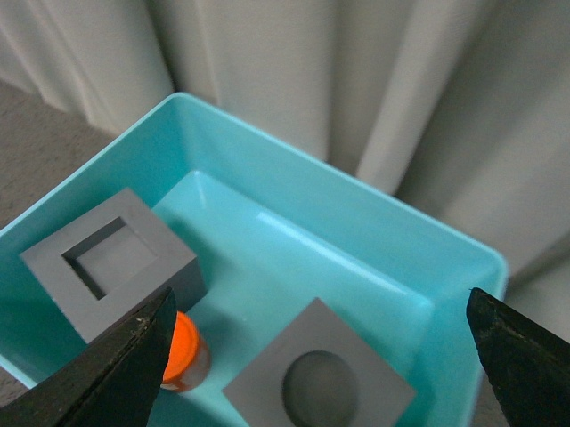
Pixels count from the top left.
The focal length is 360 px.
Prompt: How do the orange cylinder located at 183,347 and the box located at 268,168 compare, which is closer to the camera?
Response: The orange cylinder

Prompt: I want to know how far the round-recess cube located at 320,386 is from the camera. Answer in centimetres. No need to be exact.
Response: 23 cm

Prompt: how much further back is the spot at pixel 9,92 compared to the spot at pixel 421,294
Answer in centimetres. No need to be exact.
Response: 10 cm

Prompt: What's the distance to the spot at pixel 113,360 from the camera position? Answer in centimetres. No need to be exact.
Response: 7 cm

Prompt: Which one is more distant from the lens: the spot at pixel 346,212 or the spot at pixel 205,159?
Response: The spot at pixel 205,159

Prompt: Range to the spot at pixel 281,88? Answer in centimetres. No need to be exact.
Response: 25 cm

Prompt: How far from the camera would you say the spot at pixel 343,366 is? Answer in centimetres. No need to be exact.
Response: 24 cm

